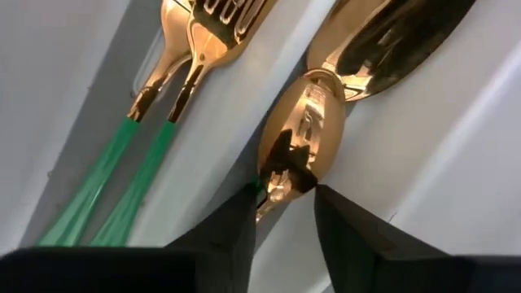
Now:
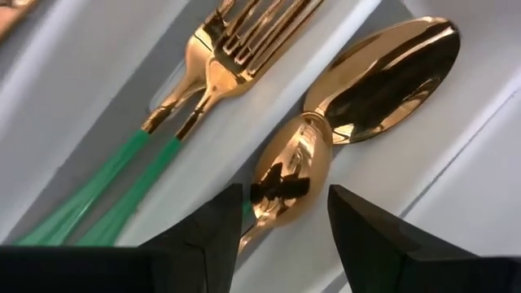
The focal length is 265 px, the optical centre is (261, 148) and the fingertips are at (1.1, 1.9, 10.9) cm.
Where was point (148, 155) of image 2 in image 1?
[143, 143]
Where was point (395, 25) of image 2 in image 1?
out of view
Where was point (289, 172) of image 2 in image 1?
[299, 138]
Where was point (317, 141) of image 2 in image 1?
[327, 100]
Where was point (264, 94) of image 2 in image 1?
[260, 56]
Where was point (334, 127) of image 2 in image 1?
[346, 81]
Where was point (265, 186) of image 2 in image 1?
[274, 158]
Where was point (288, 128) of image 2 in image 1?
[293, 91]
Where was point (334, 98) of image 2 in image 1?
[345, 48]
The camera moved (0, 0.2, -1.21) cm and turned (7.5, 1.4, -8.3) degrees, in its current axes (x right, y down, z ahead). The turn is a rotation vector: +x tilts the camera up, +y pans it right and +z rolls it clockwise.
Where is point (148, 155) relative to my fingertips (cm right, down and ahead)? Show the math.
In image 1: (143, 143)
Lens distortion: small
With the camera's turn undone = (143, 143) rotated by (-7.5, -1.4, 8.3) degrees = (134, 160)
Parallax in x = 134 − 148 = -14 px
Pixels from centre = 134 − 261 = -127 px
Depth = (focal length × move right − pixels from centre × move ahead) / parallax = (265 × 0 − (-127) × (-1.21)) / (-14) = (0 − 153.67) / (-14) = -153.67 / (-14) = 11.0 cm
Right of the camera = (x − centre x) × depth / focal length = (148 − 261) × 11.0 / 265 = -4.7 cm
Down from the camera = (y − centre y) × depth / focal length = (155 − 148) × 11.0 / 265 = 0.3 cm
Offset = (right, down, depth) − fingertips = (-4.7, 0.3, 11.0) − (1.1, 1.9, 10.9) = (-5.8, -1.6, 0.1) cm
Between the fingers? no
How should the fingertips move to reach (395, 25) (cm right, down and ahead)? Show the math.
In image 1: out of view, so can't triangulate
Depth ≈ 9.6 cm
Right of the camera = (x − centre x) × depth / focal length = (395 − 261) × 9.6 / 265 = 4.9 cm
Down from the camera = (y − centre y) × depth / focal length = (25 − 148) × 9.6 / 265 = -4.5 cm
Offset = (right, down, depth) − fingertips = (4.9, -4.5, 9.6) − (1.1, 1.9, 10.9) = (3.8, -6.4, -1.3) cm
Between the fingers? no
